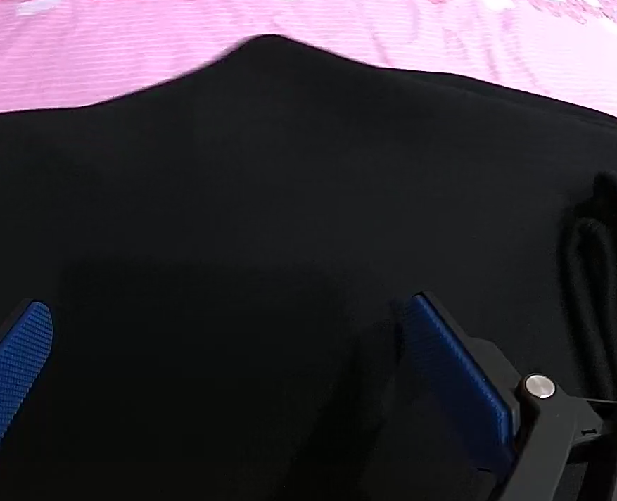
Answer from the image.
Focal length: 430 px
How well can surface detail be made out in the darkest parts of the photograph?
The darkest areas are poorly lit, so little surface detail can be made out there.

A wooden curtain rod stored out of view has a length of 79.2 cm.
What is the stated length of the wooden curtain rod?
The stated length of the wooden curtain rod is 79.2 cm.

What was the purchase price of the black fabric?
The purchase price of the black fabric cannot be determined from the photograph.

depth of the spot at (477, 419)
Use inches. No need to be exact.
3 inches

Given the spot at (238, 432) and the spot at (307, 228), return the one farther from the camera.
the spot at (307, 228)

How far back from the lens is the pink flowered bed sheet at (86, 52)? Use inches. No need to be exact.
8 inches

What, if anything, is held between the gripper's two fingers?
Nothing appears to be held.

